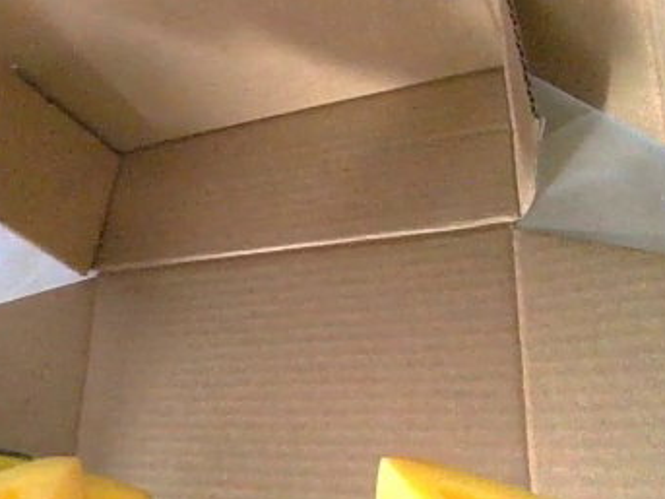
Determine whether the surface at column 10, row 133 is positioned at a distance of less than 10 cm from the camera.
no
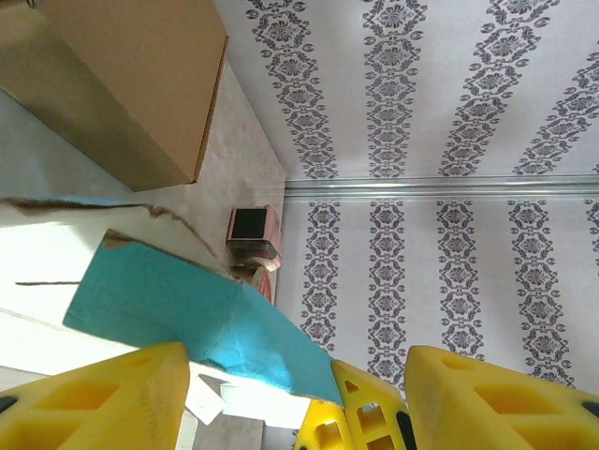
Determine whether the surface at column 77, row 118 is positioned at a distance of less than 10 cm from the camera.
no
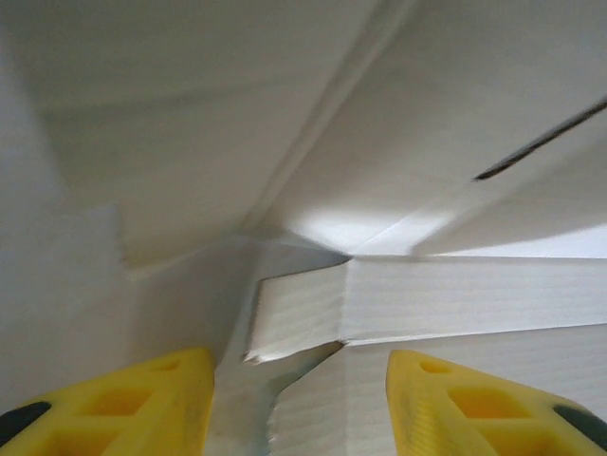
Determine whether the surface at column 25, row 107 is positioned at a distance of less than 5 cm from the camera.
no
